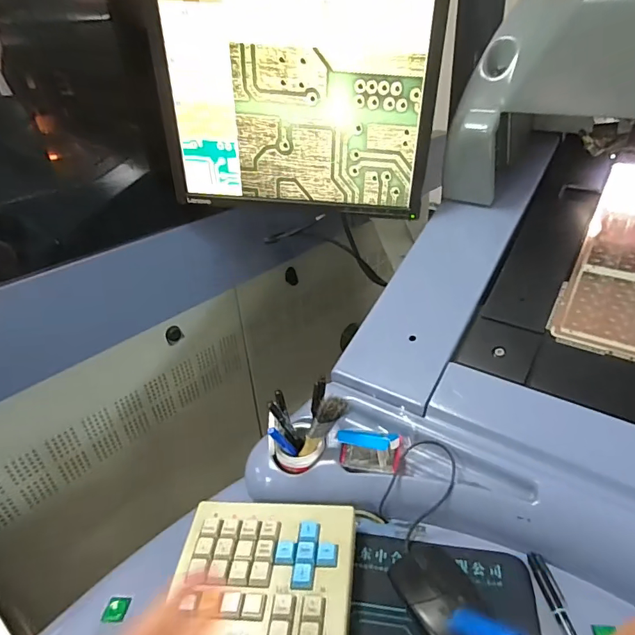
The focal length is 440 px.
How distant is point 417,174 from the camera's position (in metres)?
0.63

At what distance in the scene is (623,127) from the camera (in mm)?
521

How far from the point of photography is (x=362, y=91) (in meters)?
0.59

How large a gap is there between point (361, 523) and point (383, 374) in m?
0.17

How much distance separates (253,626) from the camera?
1.203 feet

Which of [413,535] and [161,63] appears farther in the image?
[161,63]

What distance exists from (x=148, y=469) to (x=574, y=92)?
1.57m

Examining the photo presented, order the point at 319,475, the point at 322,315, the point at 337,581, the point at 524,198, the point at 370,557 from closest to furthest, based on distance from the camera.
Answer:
the point at 337,581, the point at 370,557, the point at 319,475, the point at 524,198, the point at 322,315

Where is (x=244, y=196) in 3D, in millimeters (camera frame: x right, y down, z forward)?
(-110, -186, 692)

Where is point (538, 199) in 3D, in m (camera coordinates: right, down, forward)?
(0.335, -0.177, 0.644)

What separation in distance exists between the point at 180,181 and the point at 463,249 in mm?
438

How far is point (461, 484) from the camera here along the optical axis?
1.412 ft

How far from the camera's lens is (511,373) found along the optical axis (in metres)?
0.48

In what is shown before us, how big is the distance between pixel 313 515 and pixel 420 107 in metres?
0.52

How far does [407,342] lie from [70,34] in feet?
6.18

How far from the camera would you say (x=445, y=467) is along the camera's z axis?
0.45 metres

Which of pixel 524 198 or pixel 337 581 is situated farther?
pixel 524 198

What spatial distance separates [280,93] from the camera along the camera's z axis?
603 mm

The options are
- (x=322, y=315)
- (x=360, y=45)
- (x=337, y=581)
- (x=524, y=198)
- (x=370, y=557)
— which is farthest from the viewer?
(x=322, y=315)

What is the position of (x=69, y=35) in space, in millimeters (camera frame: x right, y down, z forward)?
(-904, -1035, 1707)

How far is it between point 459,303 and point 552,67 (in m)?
1.19

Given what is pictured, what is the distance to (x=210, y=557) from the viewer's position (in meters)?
0.41

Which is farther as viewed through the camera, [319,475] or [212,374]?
[212,374]
